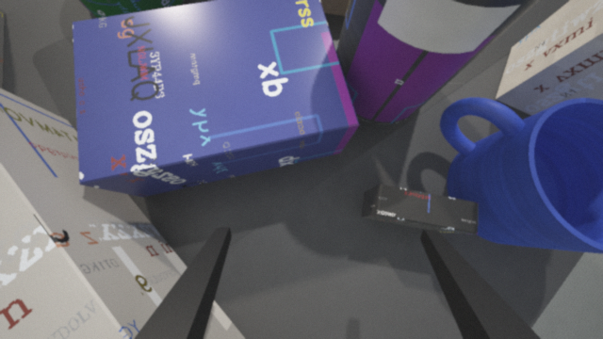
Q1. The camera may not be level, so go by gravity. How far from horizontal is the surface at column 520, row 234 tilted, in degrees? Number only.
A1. 89

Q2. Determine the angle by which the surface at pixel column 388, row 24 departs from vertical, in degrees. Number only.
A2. 0

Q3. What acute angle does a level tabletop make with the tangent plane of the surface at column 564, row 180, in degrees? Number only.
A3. 89

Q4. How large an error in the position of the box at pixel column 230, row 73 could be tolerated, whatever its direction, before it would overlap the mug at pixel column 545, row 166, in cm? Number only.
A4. 6.1

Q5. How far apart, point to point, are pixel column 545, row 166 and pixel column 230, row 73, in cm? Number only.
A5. 21.7

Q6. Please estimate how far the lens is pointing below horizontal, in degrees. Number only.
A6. 77

